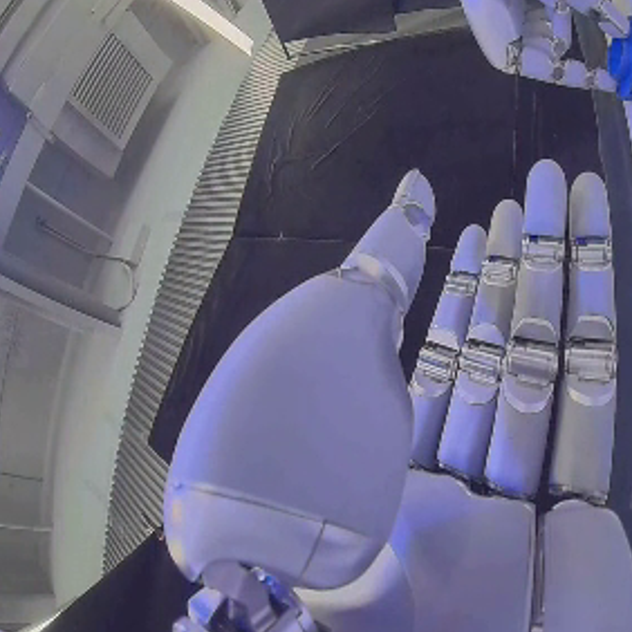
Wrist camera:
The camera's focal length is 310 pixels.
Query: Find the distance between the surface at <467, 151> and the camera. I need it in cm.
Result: Roughly 70.9 cm.
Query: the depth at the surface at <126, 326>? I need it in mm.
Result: 1543 mm or so.
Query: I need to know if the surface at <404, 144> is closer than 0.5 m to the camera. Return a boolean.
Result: false
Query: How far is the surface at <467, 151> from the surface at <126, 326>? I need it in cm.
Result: Around 172.3 cm.
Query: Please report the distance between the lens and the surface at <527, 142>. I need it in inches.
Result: 23.5 in or so.
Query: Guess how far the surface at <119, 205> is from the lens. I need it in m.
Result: Close to 1.774 m.
